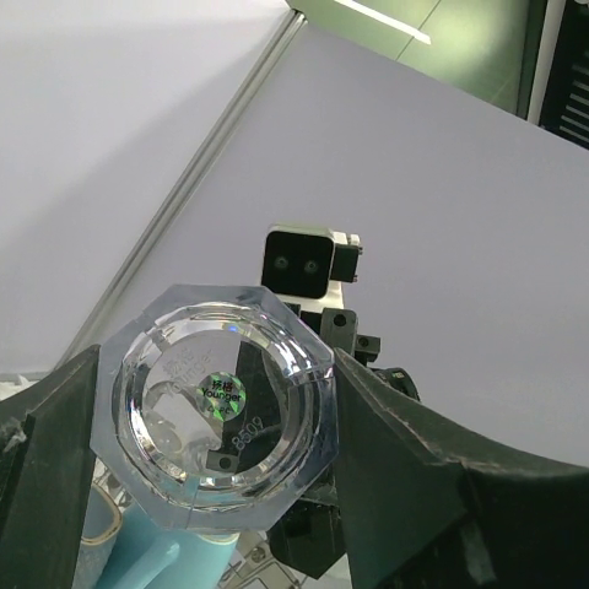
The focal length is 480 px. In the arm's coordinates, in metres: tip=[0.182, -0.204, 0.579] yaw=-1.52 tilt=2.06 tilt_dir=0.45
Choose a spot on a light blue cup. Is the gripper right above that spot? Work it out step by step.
Light blue cup: at (151, 557)
Where the gripper would land: (212, 361)
Gap right in the picture ≈ 0.064 m (as if seen from straight overhead; perspective puts the point's pixel left of the landing spot)
Gap up in the picture ≈ 0.089 m (as if seen from straight overhead; perspective puts the point's pixel below the landing spot)
Picture right, in the arm's axes = (cos(yaw), sin(yaw)) = (cos(-1.52), sin(-1.52)) = (0.051, -0.999)
Picture up, in the arm's axes = (-sin(yaw), cos(yaw)) = (0.999, 0.051)
Move = gap right · picture right + gap up · picture up = 0.064 · (0.051, -0.999) + 0.089 · (0.999, 0.051) = (0.092, -0.059) m
Target = tip + move = (0.182, -0.204) + (0.092, -0.059) = (0.274, -0.263) m
Distance to move = √(0.092² + (-0.059)²) = 0.109 m
Lined up (within 0.02 m)? 0.109 ≥ 0.02, so no
